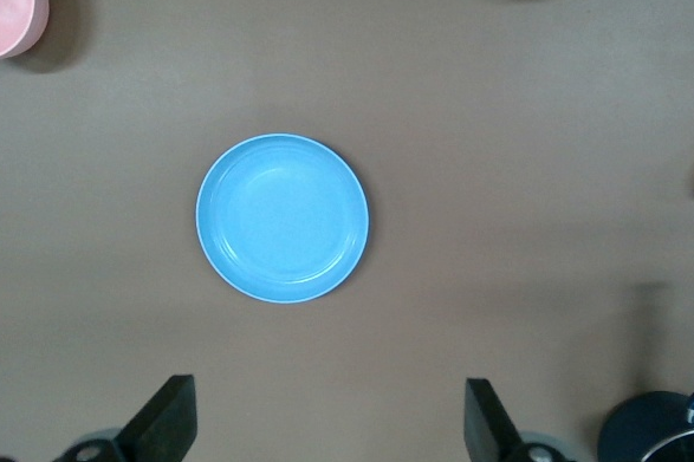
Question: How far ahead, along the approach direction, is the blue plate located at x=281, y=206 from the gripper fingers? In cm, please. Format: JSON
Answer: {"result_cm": 38.7}

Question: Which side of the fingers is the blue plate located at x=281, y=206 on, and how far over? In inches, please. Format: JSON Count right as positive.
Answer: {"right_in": -3.3}

